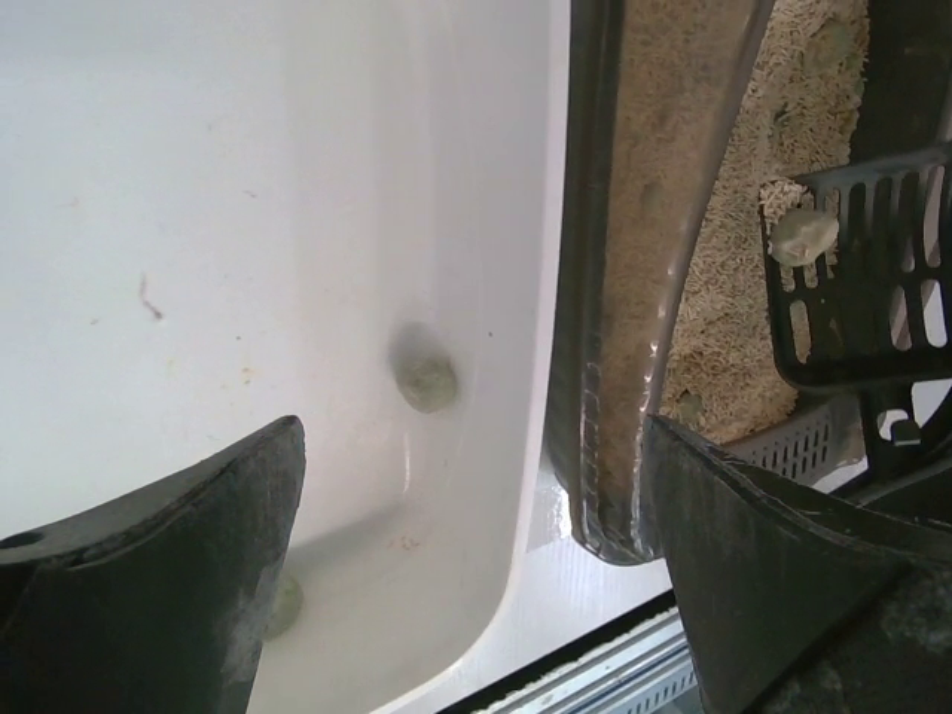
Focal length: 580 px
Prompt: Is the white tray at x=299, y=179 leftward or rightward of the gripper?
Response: left

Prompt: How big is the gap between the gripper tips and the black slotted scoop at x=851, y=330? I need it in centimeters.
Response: about 25.2 cm

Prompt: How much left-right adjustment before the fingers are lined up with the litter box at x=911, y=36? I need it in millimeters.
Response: 254 mm right

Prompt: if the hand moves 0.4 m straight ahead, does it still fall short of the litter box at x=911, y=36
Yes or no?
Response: no

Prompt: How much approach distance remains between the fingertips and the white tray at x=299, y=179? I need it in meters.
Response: about 0.132 m

